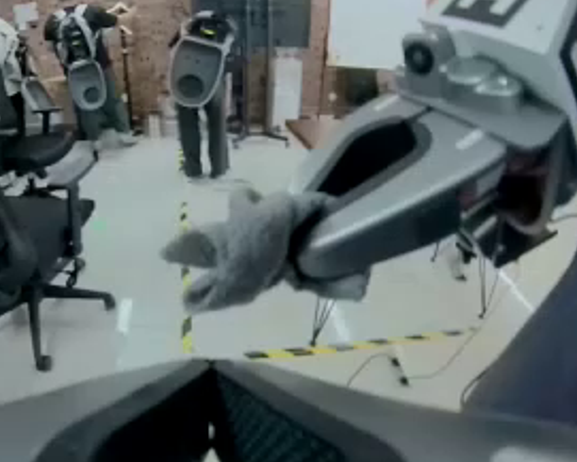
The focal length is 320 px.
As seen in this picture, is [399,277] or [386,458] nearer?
[386,458]

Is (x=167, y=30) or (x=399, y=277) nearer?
(x=399, y=277)

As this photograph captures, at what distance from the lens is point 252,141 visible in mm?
3529

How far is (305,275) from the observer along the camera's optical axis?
0.127 metres

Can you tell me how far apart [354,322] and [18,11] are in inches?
174.89

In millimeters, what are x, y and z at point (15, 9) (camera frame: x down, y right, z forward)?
(-2563, -2931, 2296)

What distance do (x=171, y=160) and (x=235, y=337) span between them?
2100 millimetres

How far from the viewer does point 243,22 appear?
10.059 feet

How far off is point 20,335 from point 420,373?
1.744m

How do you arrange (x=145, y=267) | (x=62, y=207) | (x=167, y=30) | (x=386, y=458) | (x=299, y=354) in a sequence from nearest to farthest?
(x=386, y=458) < (x=62, y=207) < (x=299, y=354) < (x=145, y=267) < (x=167, y=30)

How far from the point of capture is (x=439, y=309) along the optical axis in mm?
1632

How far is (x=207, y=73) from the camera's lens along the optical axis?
215.5 centimetres

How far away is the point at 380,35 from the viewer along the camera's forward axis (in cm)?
329.7

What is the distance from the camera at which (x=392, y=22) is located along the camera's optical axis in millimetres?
3261

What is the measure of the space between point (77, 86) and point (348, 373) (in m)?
3.084

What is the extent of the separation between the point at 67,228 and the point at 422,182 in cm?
118.8

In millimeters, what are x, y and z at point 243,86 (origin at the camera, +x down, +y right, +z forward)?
(-1606, -445, 3339)

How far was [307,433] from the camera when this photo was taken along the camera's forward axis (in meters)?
0.068

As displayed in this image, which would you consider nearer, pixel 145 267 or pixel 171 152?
pixel 145 267

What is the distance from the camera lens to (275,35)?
319.0cm

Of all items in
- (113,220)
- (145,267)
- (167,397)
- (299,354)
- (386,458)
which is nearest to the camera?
(386,458)

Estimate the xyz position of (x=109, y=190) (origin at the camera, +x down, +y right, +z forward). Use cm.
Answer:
(-32.1, -140.7, 226.6)

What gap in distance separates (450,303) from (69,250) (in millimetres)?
1807
